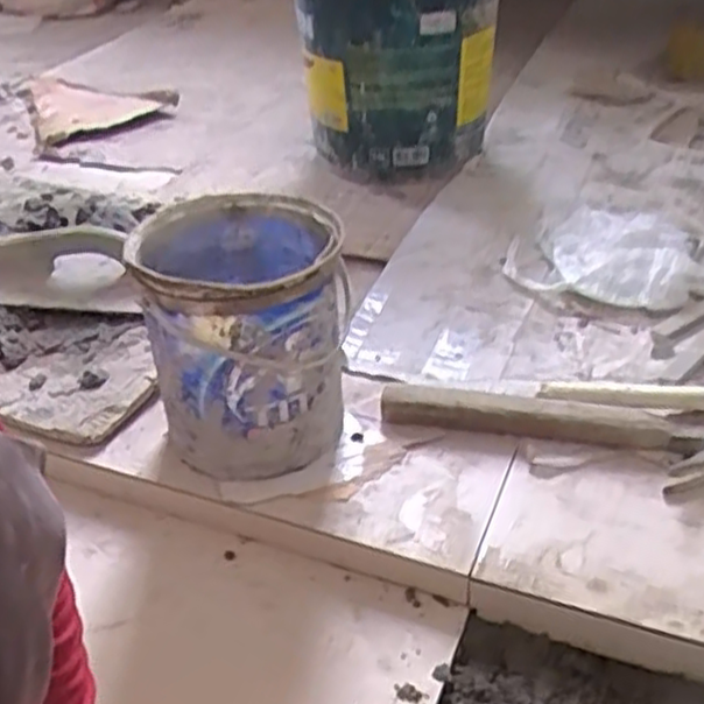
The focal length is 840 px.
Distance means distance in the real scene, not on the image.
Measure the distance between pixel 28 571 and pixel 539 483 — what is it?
52.7 centimetres

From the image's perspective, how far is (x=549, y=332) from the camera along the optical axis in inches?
34.00

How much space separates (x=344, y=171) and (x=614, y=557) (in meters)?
0.727

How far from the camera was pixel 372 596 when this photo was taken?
67.6cm

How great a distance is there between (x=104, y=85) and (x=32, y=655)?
1489 mm

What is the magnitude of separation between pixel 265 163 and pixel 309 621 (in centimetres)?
80.2

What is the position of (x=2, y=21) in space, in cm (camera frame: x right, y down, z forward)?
(-93.6, -88.6, 222.1)

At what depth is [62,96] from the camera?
1.576m

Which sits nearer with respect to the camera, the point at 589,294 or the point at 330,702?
the point at 330,702

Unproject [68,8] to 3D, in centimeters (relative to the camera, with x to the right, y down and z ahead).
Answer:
(-77.8, -94.0, 227.2)

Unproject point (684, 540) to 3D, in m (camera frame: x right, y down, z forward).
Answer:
(0.260, 0.147, 0.664)

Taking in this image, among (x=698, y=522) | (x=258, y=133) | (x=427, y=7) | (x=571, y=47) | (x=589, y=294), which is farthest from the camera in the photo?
(x=571, y=47)

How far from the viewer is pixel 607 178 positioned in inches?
46.66

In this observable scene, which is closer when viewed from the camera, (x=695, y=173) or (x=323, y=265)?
(x=323, y=265)

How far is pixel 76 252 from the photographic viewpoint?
0.957m

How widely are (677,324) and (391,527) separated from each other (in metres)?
0.441

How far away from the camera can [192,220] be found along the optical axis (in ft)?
2.530

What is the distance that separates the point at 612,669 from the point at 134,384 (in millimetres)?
501

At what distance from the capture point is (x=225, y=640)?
65.5cm

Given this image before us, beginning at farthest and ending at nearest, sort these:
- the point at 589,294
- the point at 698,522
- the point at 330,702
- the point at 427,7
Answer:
the point at 427,7
the point at 589,294
the point at 698,522
the point at 330,702

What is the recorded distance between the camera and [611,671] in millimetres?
623

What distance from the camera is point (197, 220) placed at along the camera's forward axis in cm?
77.3

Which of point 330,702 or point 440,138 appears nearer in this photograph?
point 330,702
